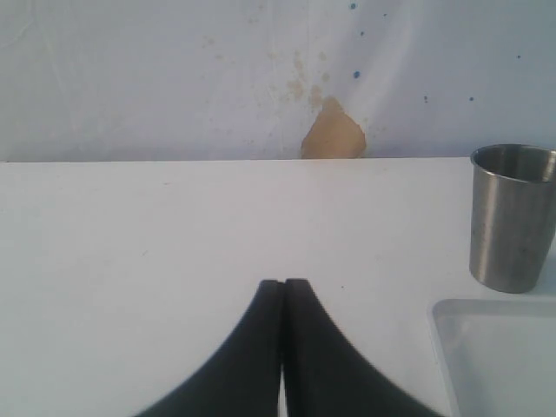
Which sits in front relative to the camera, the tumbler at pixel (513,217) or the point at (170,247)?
the tumbler at pixel (513,217)
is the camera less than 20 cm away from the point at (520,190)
no
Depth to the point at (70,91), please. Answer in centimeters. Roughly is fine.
74 cm
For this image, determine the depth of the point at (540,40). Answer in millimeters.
652 mm
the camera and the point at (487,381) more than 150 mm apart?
yes
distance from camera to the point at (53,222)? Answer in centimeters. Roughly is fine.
57 cm
